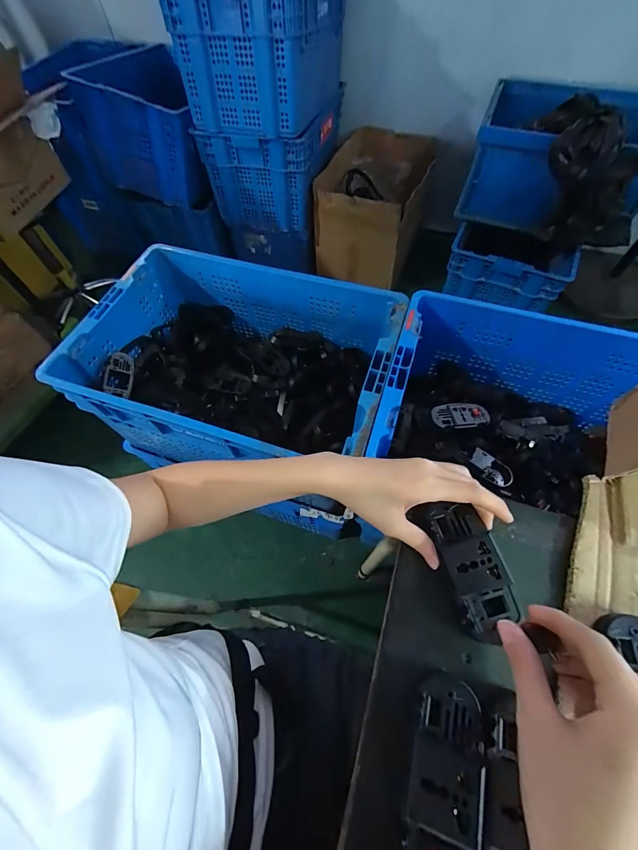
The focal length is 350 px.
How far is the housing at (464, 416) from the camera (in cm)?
60.1
